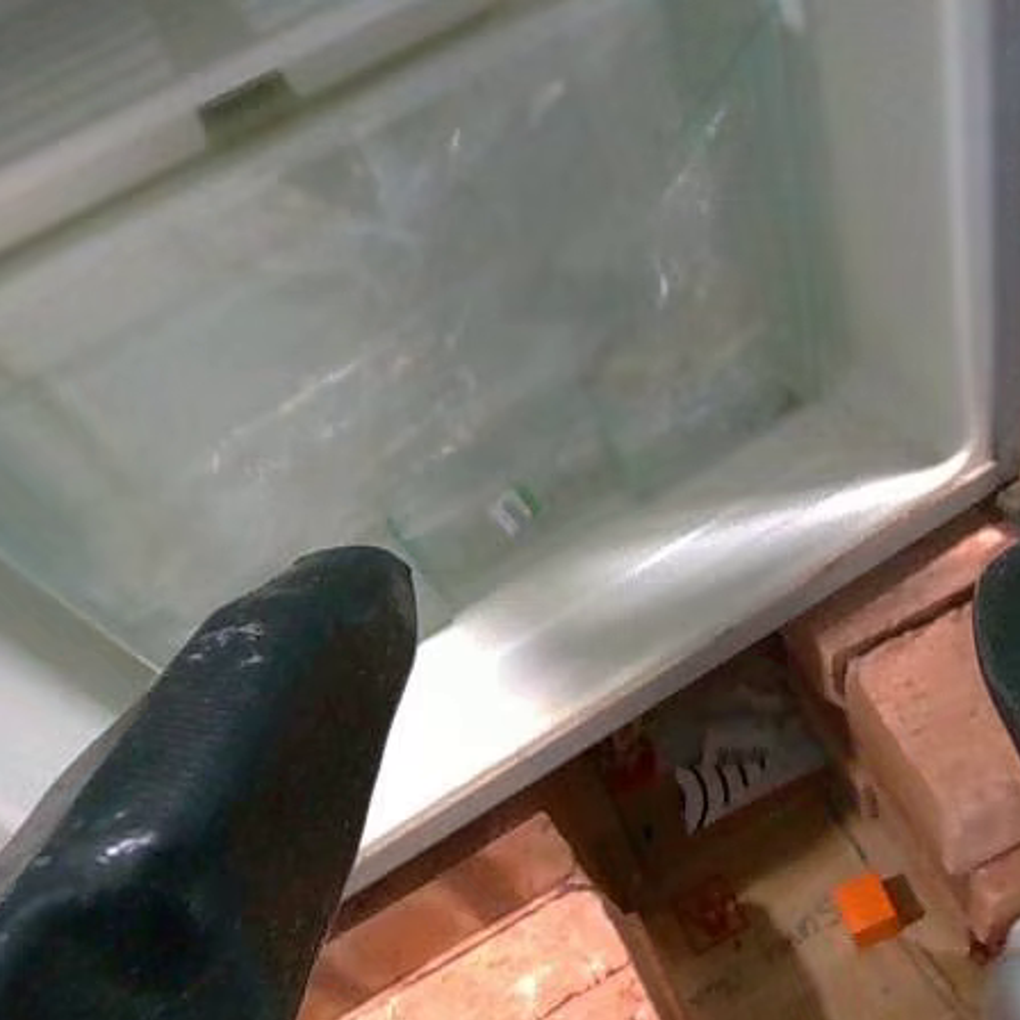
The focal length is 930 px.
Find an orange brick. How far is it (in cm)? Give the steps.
Pixel: (927, 729)
Endpoints: (897, 637), (981, 864)
Size in the image = √((981 − 897)² + (864 − 637)²) = 242 px
Real size ≈ 9.9 cm
Distance = focal length × real size / size in the image = 930 × 9.9 / 242 = 38.0 cm
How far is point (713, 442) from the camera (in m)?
0.440
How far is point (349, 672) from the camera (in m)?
0.079
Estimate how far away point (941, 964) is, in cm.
46.2
